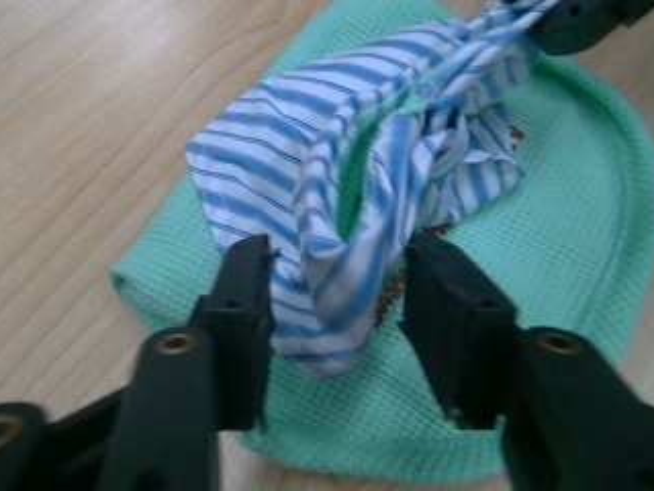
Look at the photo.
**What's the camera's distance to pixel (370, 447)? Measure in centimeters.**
about 13 cm

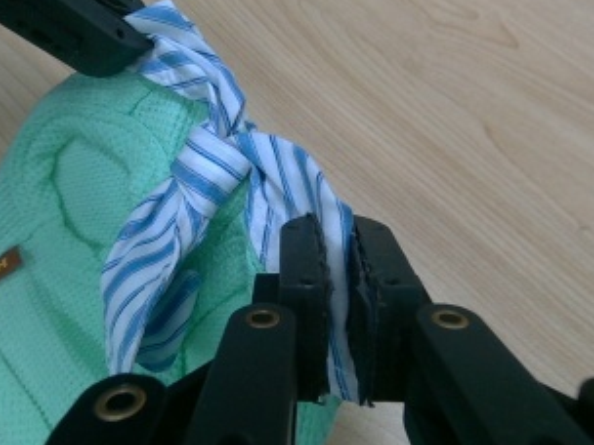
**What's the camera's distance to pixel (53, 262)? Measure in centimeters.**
about 16 cm

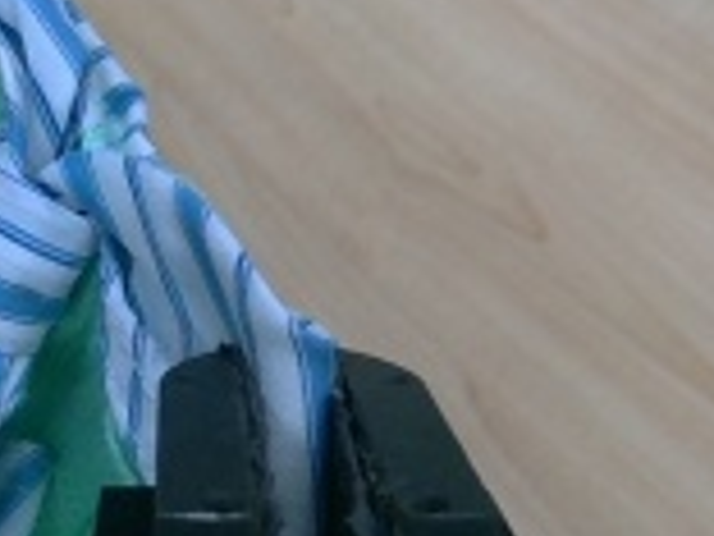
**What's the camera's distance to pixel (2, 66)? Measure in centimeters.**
about 10 cm

